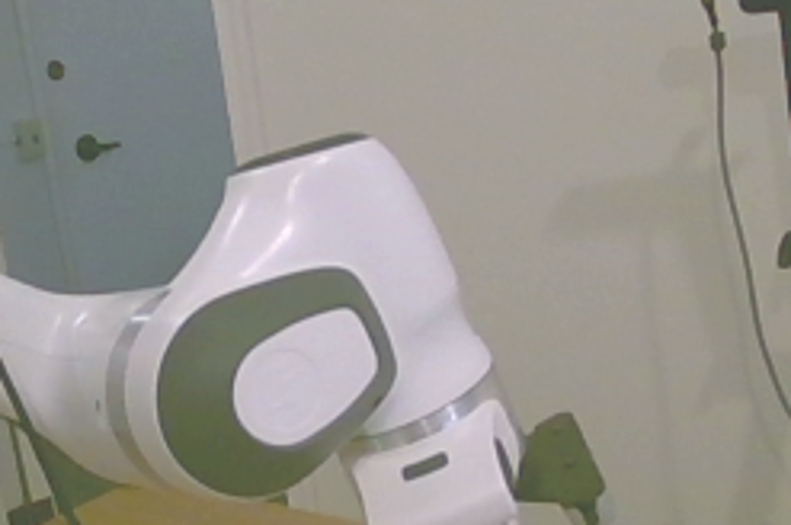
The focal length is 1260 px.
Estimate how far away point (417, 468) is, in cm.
56.2
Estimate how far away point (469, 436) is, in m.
0.566
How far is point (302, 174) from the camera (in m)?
0.543
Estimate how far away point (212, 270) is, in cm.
52.9
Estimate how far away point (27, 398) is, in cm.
58.5
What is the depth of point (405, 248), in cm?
55.8
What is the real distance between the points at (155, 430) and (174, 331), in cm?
4.1
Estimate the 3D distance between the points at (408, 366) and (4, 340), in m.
0.184
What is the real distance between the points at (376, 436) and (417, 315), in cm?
6.0
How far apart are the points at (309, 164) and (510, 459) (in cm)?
16.2
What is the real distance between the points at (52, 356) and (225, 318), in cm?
12.1
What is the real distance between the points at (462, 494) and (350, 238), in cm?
12.0
